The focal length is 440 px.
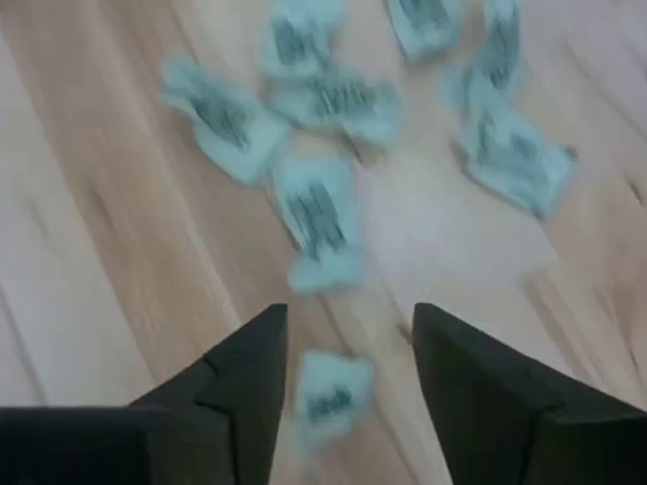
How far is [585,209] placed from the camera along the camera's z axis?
0.630ft

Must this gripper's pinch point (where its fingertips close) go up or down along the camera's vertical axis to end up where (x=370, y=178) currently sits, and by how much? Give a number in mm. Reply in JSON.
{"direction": "up", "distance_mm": 47}

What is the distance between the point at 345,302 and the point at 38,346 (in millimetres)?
132

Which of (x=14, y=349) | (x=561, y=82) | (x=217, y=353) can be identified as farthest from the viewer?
(x=561, y=82)

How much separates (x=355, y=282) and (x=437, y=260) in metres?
0.036

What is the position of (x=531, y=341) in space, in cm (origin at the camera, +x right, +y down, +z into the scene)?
(8.6, 4.1, 18.4)

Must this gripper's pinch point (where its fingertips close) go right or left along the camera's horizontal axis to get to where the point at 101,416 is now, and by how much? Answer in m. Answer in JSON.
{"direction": "left", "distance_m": 0.026}

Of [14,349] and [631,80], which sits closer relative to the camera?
[14,349]

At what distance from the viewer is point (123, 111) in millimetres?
196

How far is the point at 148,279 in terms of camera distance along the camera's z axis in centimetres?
18.5

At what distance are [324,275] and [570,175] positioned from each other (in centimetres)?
11.7

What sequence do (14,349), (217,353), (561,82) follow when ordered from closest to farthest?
(217,353)
(14,349)
(561,82)

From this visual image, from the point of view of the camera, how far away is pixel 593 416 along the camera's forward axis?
0.056 meters

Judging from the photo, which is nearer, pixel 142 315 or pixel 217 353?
pixel 217 353

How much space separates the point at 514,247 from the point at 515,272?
0.011 metres

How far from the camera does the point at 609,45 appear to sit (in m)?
0.203

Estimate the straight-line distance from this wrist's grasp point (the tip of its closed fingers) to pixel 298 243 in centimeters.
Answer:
8.3

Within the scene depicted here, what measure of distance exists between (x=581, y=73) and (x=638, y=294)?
3.97 inches

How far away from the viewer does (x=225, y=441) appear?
0.184ft

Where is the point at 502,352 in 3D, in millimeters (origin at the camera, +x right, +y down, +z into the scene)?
(31, 19, 77)

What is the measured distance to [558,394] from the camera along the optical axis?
62mm

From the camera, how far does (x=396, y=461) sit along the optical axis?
17.6 cm

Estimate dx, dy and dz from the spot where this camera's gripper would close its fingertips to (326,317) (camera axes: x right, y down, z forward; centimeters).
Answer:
(-0.6, 1.2, 7.5)

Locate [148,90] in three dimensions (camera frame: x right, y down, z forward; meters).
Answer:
(-0.080, -0.070, 0.198)

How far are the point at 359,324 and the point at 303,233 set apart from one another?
0.147ft

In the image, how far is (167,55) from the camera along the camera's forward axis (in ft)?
0.657
